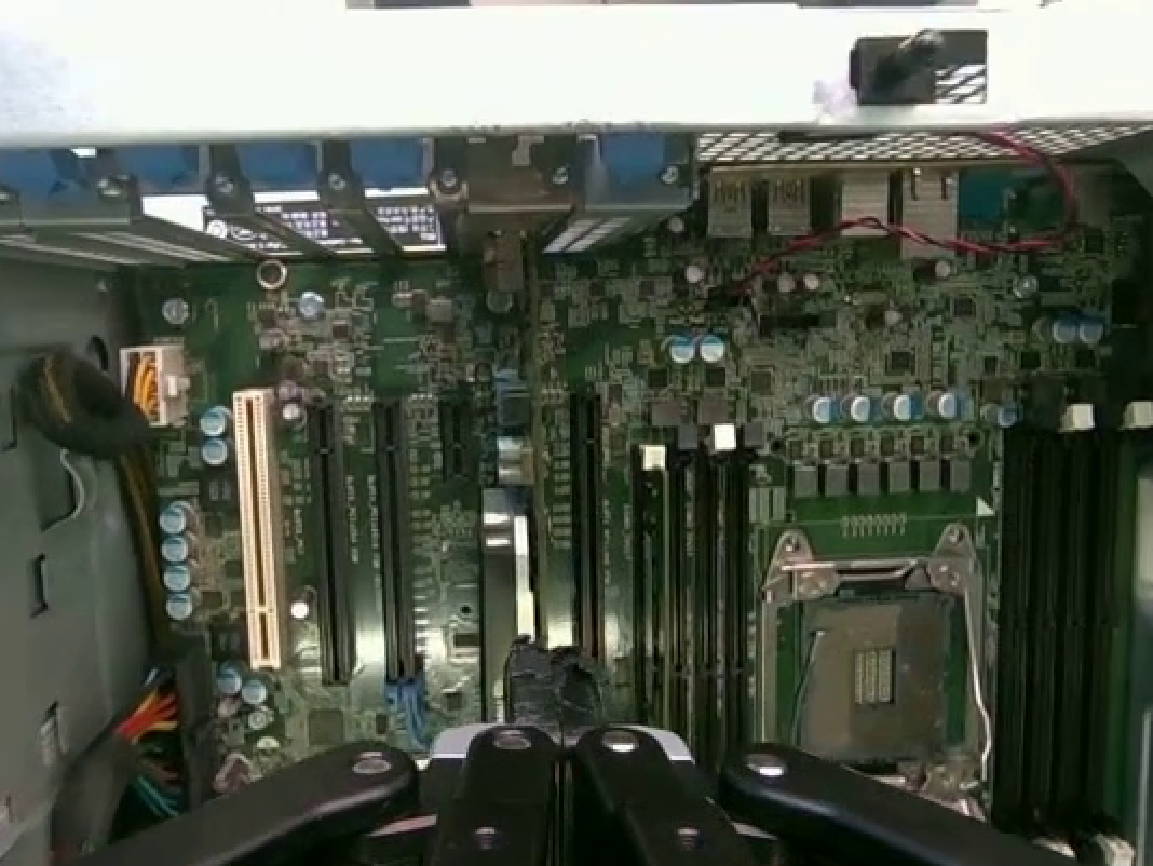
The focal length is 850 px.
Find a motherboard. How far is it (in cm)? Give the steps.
Pixel: (704, 454)
Opposite edges: (160, 484), (1115, 484)
Size in pixels = 1115 - 160 = 955 px
True size ≈ 30.8 cm
Distance = focal length · true size / size in pixels = 850 · 30.8 / 955 = 27.4 cm
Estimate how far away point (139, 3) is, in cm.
27.0
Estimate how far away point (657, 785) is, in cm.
9.5
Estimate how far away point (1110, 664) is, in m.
0.285
